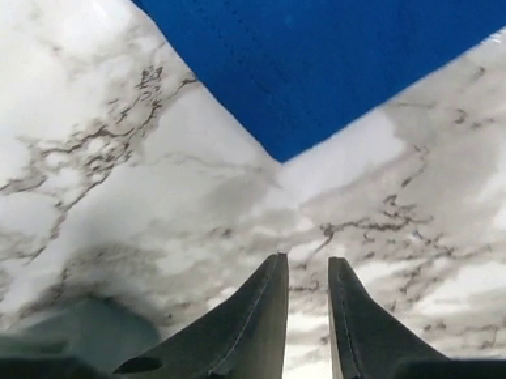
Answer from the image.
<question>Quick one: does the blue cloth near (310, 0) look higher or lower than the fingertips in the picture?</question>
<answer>higher</answer>
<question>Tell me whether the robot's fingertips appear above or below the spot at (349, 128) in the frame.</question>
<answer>below</answer>
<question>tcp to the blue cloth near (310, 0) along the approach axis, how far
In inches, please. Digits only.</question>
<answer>1.6</answer>
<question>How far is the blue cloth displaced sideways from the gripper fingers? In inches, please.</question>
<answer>0.1 to the right</answer>
